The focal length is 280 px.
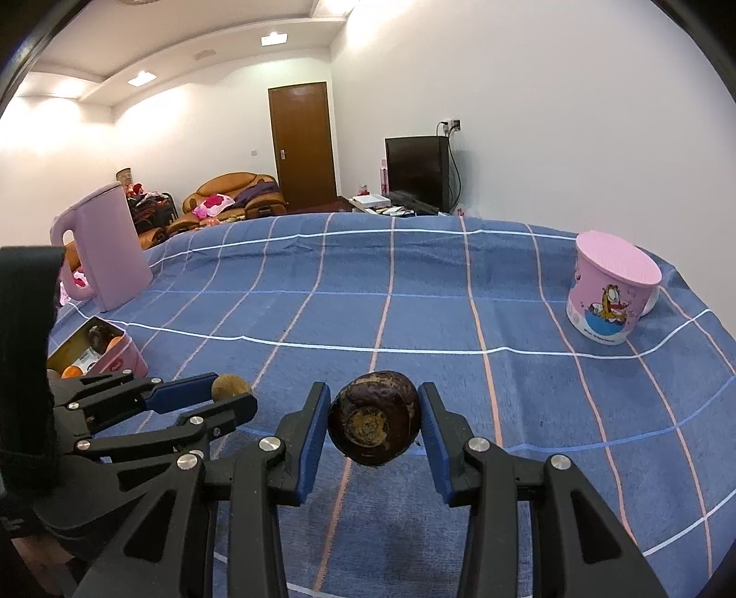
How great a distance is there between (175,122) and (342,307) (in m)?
4.636

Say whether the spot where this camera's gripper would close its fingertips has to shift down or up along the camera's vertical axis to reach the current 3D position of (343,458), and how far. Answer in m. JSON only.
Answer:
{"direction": "down", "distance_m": 0.048}

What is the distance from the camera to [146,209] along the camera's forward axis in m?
2.731

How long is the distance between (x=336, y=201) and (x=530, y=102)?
12.527 feet

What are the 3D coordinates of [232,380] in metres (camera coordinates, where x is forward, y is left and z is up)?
(0.158, 0.087, -0.040)

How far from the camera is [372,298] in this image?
303 millimetres

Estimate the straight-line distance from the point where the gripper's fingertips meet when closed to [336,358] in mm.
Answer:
104

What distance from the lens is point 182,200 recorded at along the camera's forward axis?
10.747ft

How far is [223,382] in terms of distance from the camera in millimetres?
156

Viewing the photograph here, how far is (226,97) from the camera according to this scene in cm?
275.4

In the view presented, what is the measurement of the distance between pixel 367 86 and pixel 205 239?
2824 millimetres

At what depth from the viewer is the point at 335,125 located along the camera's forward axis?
3.562 m

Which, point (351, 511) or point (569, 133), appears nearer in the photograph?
point (351, 511)

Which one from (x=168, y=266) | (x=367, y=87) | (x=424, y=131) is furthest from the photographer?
(x=367, y=87)

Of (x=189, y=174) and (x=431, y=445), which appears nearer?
(x=431, y=445)

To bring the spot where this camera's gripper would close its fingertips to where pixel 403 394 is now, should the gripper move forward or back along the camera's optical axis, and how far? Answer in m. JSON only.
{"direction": "back", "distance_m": 0.023}

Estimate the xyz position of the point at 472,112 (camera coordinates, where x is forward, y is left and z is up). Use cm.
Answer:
(112.1, -52.8, 106.2)

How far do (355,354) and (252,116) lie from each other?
4441mm

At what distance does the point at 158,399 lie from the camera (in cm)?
12.7

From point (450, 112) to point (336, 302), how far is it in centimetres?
160.5

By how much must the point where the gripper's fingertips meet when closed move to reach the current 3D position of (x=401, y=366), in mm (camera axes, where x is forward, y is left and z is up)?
(85, -22, -2)

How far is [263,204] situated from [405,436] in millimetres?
3393

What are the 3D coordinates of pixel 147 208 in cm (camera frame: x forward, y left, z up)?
(272.6, 304.0, 146.8)

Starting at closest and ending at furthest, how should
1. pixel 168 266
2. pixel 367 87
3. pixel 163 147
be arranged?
pixel 168 266 → pixel 367 87 → pixel 163 147

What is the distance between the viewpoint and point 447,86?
1.189m

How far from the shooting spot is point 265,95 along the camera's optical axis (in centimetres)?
296.4

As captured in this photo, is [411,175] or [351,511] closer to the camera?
[351,511]
